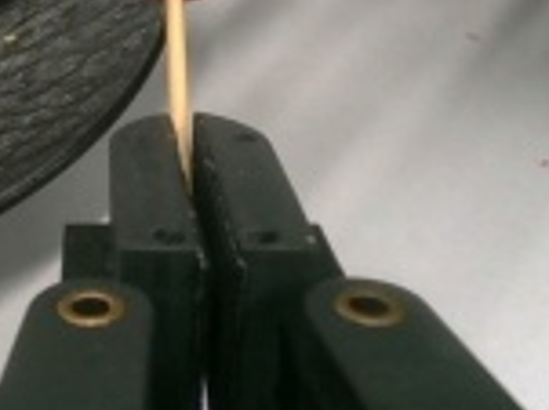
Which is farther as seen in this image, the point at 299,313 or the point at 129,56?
the point at 129,56

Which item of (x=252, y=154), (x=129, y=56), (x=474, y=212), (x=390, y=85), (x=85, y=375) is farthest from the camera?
(x=390, y=85)

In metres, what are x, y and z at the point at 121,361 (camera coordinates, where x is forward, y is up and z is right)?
(0.065, -0.013, -0.013)

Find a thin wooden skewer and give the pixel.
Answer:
[172,59]

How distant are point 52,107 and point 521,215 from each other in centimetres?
11.3

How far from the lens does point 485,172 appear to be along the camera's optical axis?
0.21 meters

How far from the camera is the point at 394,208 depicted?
19.5 cm

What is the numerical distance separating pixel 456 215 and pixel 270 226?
123 millimetres

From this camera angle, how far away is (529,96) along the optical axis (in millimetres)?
228

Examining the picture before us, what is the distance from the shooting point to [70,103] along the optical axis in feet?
0.55

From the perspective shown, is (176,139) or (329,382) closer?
(329,382)

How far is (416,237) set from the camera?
19.2cm

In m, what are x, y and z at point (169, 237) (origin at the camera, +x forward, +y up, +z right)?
(0.081, -0.003, -0.011)

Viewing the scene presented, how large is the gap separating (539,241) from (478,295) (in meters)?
0.02

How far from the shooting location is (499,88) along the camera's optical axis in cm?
22.8

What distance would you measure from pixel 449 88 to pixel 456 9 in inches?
1.39

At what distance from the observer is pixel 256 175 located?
3.62 inches

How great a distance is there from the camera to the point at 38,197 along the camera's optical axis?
17.5 centimetres
